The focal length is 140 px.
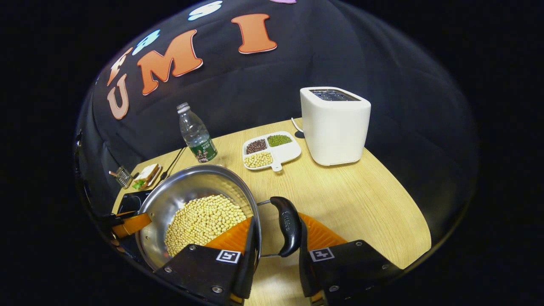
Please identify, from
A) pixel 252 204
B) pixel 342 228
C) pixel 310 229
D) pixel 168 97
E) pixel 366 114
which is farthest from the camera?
pixel 168 97

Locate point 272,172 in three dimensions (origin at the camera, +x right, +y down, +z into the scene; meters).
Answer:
(-0.001, 0.041, 0.298)

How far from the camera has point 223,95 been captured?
49.5 cm

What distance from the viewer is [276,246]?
6.33 inches

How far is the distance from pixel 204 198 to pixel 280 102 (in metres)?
0.529

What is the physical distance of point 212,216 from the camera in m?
0.195

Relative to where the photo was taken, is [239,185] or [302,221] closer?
[302,221]

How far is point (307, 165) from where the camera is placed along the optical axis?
0.293 metres

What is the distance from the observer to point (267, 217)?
21.0cm

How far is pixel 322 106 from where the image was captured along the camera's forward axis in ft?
0.660

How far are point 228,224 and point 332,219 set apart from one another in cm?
16.4

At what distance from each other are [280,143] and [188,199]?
0.272m

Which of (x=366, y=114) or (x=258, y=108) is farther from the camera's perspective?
(x=258, y=108)

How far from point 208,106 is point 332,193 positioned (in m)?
0.580

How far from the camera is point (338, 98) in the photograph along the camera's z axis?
0.236 metres

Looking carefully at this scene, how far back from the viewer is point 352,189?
0.213 metres

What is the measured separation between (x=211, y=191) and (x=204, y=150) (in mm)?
110

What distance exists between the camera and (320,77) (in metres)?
0.515

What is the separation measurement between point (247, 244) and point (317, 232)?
0.188ft

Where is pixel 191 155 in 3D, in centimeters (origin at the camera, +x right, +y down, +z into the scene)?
(-31.5, -0.5, 45.6)

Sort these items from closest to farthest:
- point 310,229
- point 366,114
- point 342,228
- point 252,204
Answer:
point 310,229
point 252,204
point 342,228
point 366,114

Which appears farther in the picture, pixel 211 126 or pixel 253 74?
pixel 211 126

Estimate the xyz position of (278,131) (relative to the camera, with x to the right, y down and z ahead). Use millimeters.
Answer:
(19, -98, 452)
